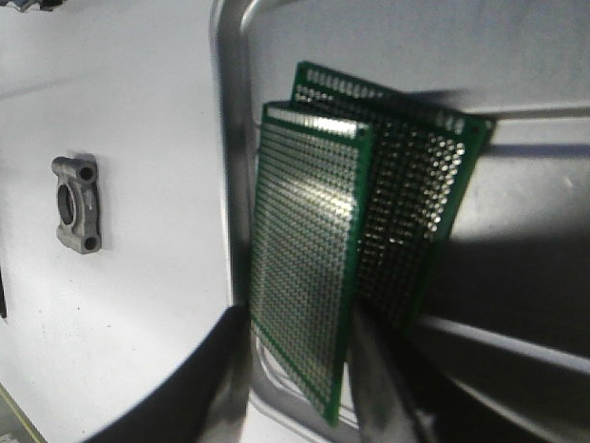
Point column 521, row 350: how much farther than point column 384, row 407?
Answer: 2.8cm
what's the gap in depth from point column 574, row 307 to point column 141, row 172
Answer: 12.9cm
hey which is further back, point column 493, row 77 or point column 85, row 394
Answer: point column 85, row 394
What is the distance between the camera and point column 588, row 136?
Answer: 9.2cm
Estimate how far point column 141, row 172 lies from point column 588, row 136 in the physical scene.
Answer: 19.0cm
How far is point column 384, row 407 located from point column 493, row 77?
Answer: 7.2cm
